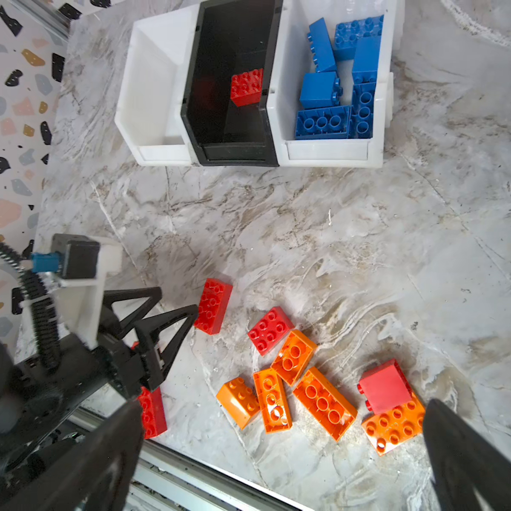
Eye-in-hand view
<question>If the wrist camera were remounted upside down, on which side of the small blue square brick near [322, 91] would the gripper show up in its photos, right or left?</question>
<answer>Right</answer>
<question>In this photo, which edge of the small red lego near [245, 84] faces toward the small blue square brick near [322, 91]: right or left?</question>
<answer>Right</answer>
